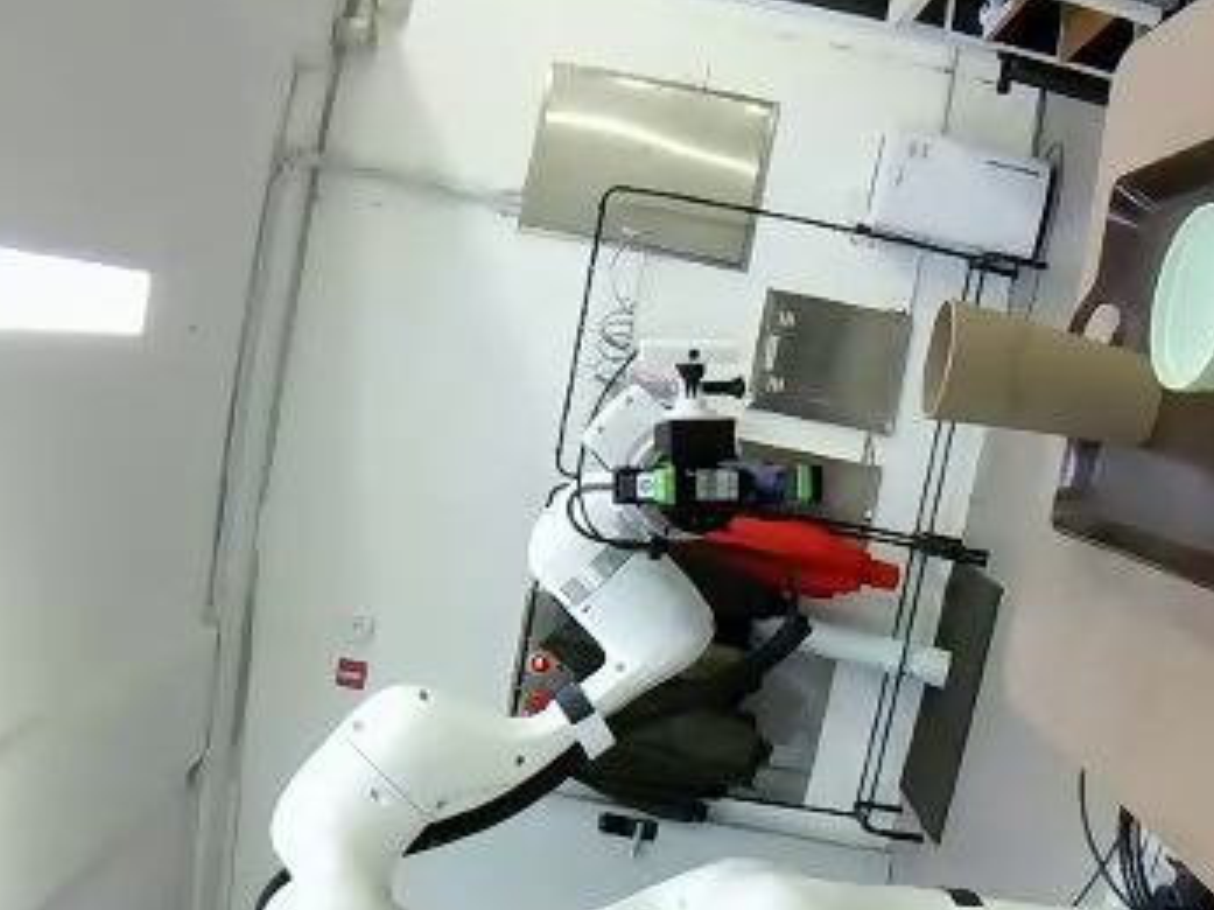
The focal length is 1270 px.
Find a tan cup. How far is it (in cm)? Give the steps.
Location: (1002, 369)
Edge pixels: (1035, 428), (1052, 331)
Apparent size = √((1052 − 1035)² + (428 − 331)²) = 98 px
Actual size ≈ 6.7 cm
Depth = focal length × actual size / apparent size = 1270 × 6.7 / 98 = 86.8 cm
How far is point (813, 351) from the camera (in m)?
4.703
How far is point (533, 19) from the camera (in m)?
4.435
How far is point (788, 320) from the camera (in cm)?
467.8
